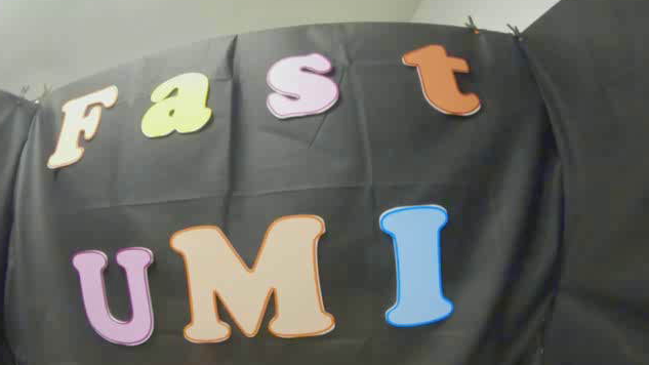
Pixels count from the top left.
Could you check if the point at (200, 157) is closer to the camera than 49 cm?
no
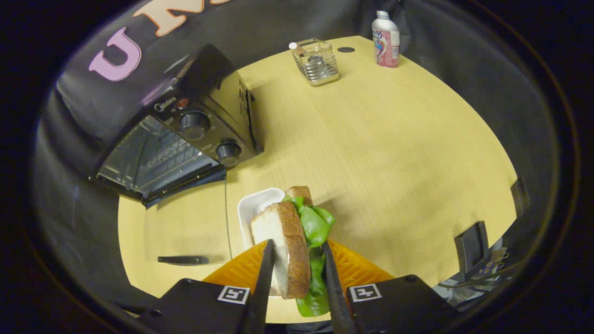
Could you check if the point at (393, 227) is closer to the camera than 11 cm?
no
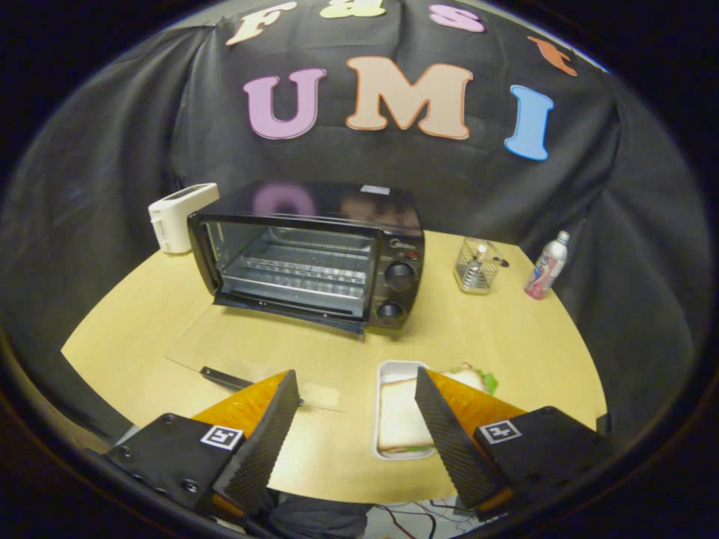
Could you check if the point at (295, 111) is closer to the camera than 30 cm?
no
